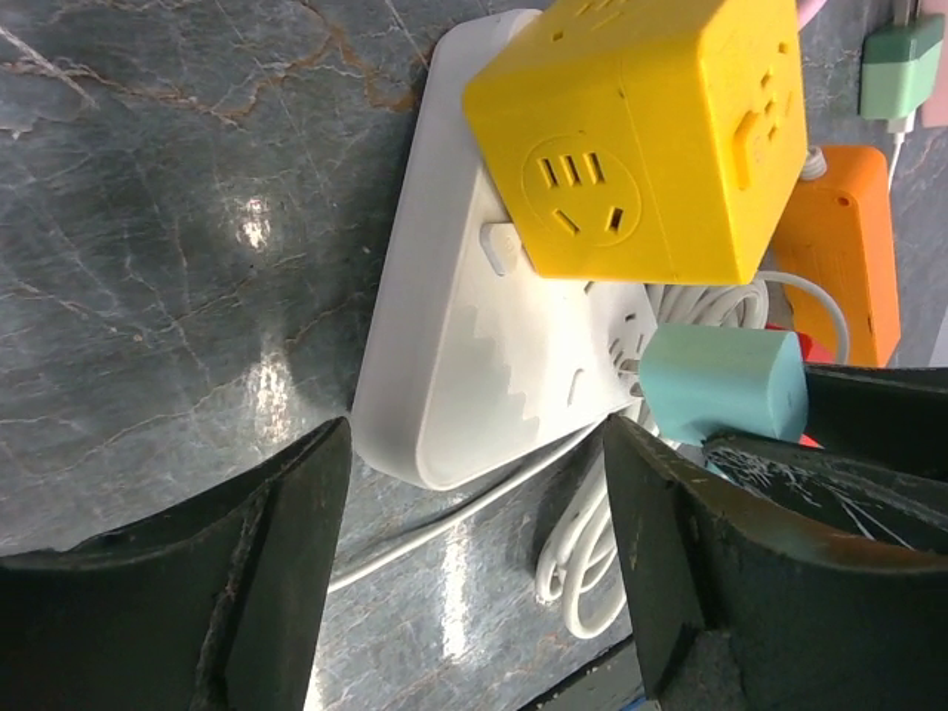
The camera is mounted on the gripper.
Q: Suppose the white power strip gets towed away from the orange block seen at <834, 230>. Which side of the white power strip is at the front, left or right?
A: left
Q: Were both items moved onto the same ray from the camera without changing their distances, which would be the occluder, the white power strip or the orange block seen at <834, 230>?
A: the white power strip
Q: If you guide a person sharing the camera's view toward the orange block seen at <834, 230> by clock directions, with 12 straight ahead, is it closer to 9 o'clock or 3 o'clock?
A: 3 o'clock
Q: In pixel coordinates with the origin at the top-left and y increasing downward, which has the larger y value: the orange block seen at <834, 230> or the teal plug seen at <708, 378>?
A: the teal plug
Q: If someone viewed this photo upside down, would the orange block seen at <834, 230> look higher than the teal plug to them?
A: no
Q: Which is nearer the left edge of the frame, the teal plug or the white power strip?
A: the white power strip
